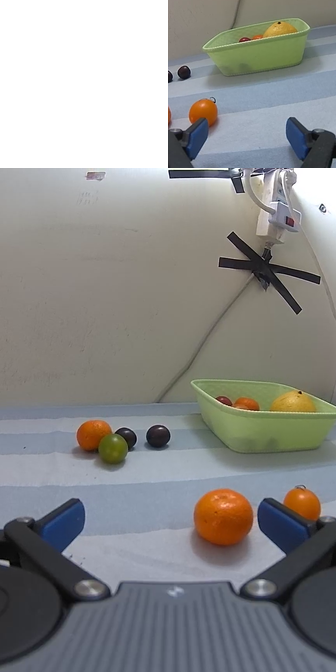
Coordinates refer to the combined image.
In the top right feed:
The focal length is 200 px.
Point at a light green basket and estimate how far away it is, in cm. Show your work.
Pixel: (259, 60)
Opposite edges: (209, 55), (306, 39)
Size in pixels = sqrt((306 - 209)^2 + (55 - 39)^2) = 98 px
True size ≈ 14.6 cm
Distance = focal length * true size / size in pixels = 200 * 14.6 / 98 = 29.8 cm
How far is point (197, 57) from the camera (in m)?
0.474
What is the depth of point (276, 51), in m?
0.278
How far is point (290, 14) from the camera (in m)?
0.476
